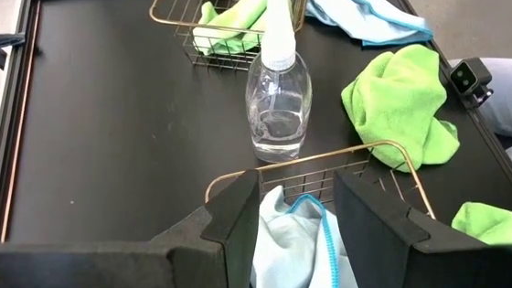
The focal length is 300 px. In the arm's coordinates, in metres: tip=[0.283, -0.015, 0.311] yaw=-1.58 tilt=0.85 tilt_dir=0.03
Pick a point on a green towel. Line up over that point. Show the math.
Green towel: at (394, 96)
Spot straight below the gripper: (290, 251)
Error right in the picture ≈ 0.150 m
Error up in the picture ≈ 0.202 m
Picture right, in the arm's axes = (cos(yaw), sin(yaw)) = (cos(-1.58), sin(-1.58)) = (-0.009, -1.000)
Picture up, in the arm's axes = (-sin(yaw), cos(yaw)) = (1.000, -0.009)
Move = error right × picture right + error up × picture up = 0.150 × (-0.009, -1.000) + 0.202 × (1.000, -0.009) = (0.201, -0.152) m
Target = tip + move = (0.283, -0.015) + (0.201, -0.152) = (0.484, -0.167) m
Length of the move = √(0.201² + (-0.152)²) = 0.252 m
Already lined up (within 0.02 m)? 0.252 ≥ 0.02, so no
